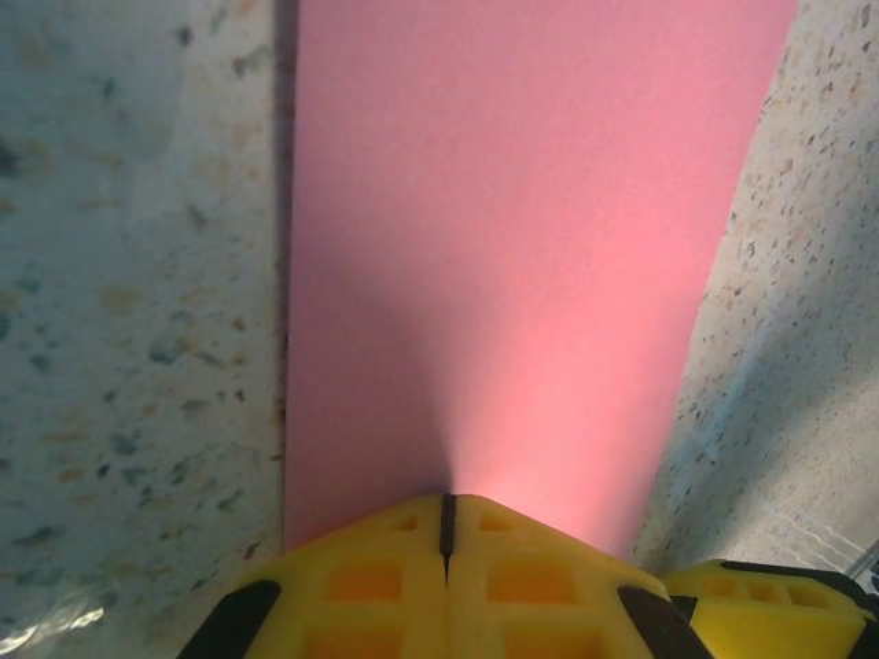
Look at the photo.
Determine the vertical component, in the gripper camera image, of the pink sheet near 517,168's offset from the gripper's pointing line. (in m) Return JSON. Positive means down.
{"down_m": -0.059}
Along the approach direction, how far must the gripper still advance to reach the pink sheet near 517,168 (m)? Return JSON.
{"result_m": 0.009}
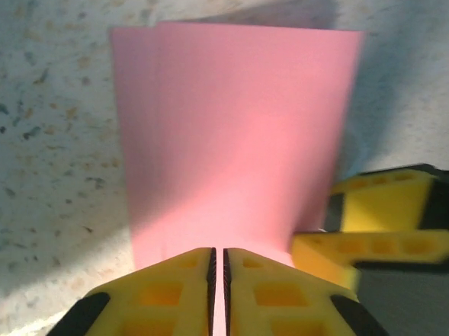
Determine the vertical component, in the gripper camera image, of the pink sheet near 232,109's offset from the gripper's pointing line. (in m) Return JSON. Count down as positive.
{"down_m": -0.038}
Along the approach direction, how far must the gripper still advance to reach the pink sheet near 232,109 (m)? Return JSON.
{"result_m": 0.035}
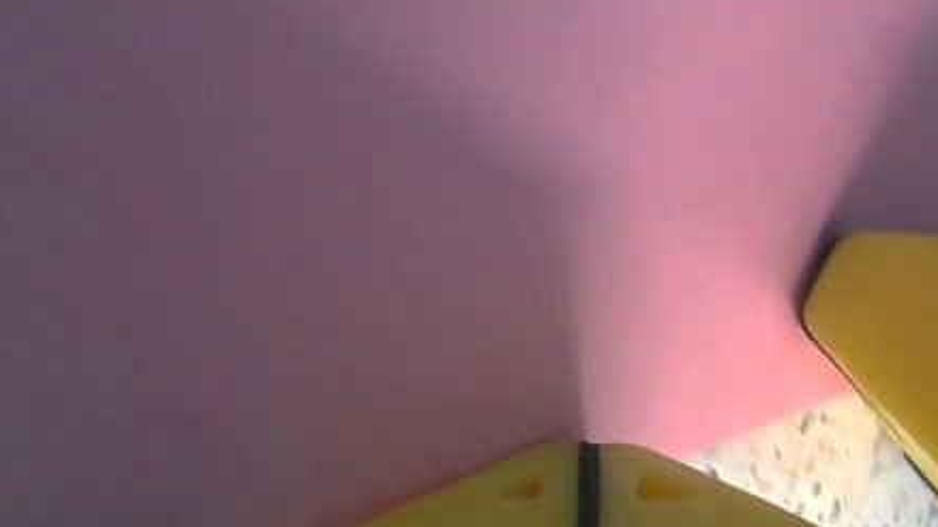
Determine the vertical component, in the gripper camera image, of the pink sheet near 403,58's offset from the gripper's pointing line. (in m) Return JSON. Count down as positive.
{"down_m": -0.048}
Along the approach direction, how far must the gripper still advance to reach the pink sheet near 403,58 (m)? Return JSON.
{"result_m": 0.006}
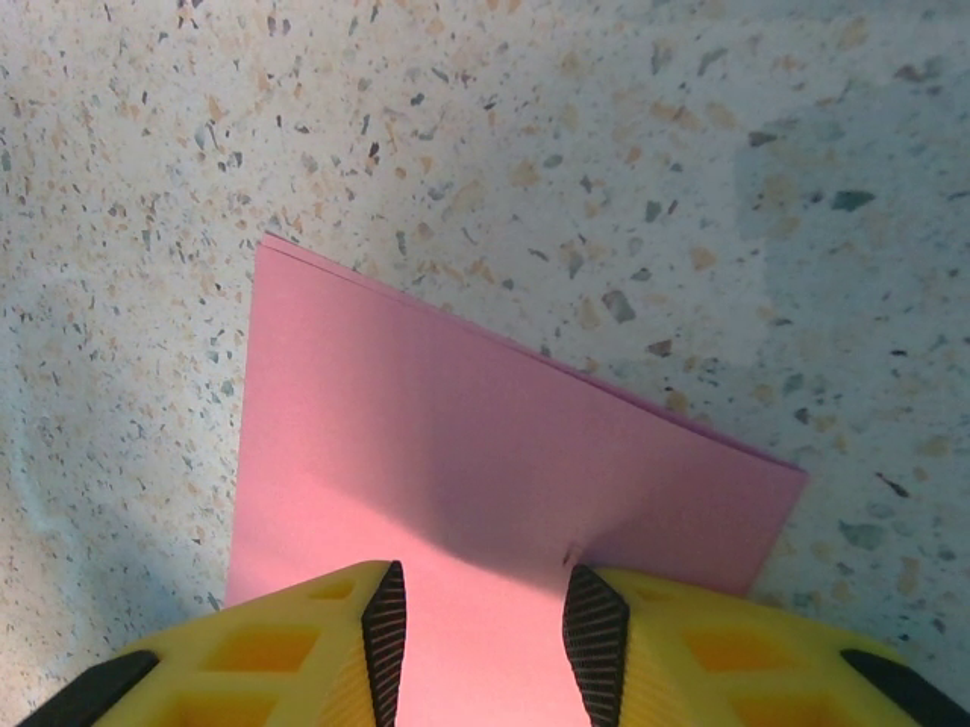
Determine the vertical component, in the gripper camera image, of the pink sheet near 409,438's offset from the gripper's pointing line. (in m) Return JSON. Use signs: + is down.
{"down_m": -0.017}
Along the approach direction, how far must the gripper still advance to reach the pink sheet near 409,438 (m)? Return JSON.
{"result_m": 0.017}
